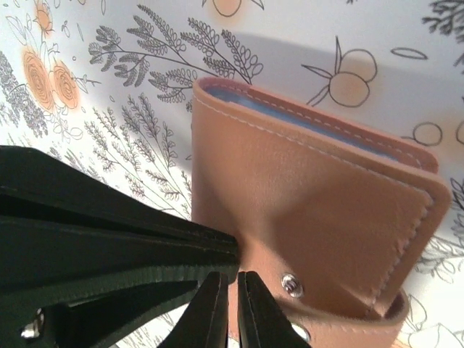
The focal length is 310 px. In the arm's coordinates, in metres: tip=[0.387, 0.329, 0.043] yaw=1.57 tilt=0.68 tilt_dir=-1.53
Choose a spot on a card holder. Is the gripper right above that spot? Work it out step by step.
Card holder: pixel (325, 191)
Where the gripper would land: (264, 261)
Offset right in the picture: about 0.018 m
Offset up in the picture: about 0.034 m
Picture right, in the arm's axes = (cos(yaw), sin(yaw)) = (cos(1.57), sin(1.57)) = (0.001, 1.000)
Picture up, in the arm's axes = (-sin(yaw), cos(yaw)) = (-1.000, 0.001)
Move = offset right * picture right + offset up * picture up = 0.018 * (0.001, 1.000) + 0.034 * (-1.000, 0.001) = (-0.034, 0.018) m
Target = tip + move = (0.387, 0.329) + (-0.034, 0.018) = (0.353, 0.347) m
Length of the move = sqrt((-0.034)^2 + 0.018^2) = 0.038 m
Lined up (within 0.02 m)? 0.038 >= 0.02, so no
